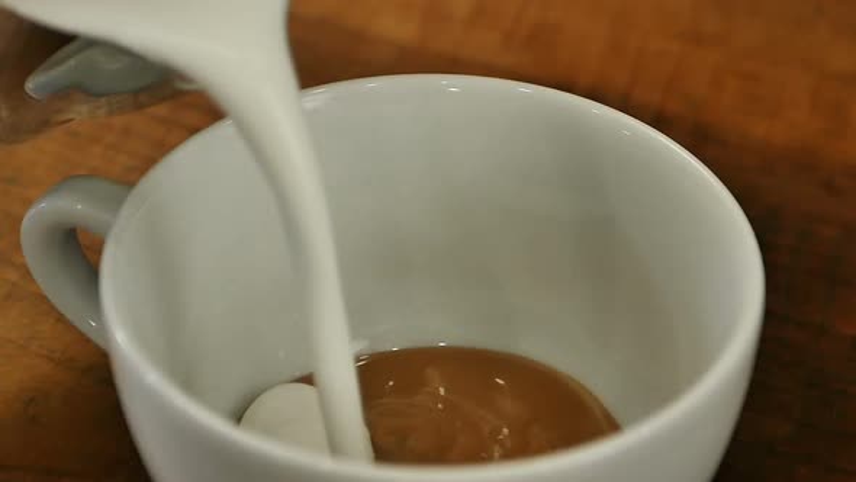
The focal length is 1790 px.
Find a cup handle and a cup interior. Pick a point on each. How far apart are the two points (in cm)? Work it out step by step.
Cup handle: at (66, 247), depth ≈ 24.1 cm
Cup interior: at (444, 244), depth ≈ 27.1 cm
Offset across the image ≈ 5.1 cm
Depth offset = 27.1 - 24.1 = 3.0 cm
Total distance = sqrt(offset across the image^2 + depth offset^2) = sqrt(5.1^2 + 3.0^2) = 5.9 cm
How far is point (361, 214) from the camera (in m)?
0.266
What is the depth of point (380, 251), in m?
0.270
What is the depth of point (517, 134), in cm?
26.0
